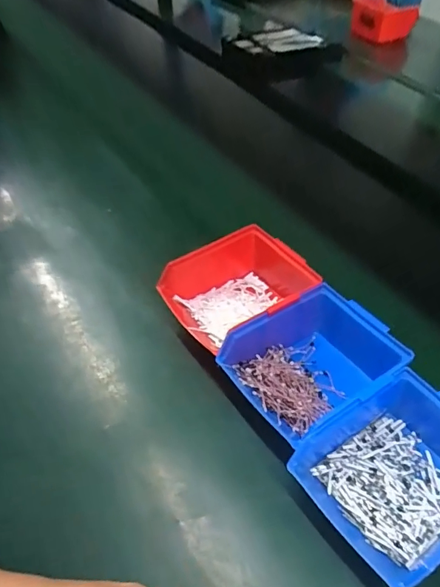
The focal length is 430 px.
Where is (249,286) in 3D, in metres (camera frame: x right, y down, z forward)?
(0.038, 0.000, 0.528)

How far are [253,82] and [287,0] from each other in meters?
0.506

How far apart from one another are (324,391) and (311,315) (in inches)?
3.17

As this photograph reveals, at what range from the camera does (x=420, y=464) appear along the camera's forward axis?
346 millimetres

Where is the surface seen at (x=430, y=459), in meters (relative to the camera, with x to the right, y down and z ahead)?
(0.190, 0.150, 0.350)

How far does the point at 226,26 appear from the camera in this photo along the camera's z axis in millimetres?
1711

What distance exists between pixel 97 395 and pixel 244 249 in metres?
0.228

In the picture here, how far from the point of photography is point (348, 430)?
14.27 inches

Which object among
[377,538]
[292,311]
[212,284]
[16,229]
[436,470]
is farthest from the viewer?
[16,229]

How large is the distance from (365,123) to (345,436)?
130.5 cm

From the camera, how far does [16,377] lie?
46.0 cm

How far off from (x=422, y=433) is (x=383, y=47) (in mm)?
1106

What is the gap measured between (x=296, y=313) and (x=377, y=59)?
1030mm

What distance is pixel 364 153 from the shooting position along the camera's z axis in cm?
95.0

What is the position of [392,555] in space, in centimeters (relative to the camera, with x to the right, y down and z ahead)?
(13.4, 20.5, 29.0)

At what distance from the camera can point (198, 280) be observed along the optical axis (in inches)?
19.67

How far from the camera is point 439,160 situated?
44.98 inches

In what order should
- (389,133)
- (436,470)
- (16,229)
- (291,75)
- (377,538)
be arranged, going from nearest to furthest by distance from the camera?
(377,538) → (436,470) → (16,229) → (291,75) → (389,133)

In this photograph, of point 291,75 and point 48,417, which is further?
point 291,75

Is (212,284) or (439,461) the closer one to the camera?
(439,461)

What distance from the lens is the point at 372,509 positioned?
0.319m

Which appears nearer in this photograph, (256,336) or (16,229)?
(256,336)

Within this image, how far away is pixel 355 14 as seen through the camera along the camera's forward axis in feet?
3.749
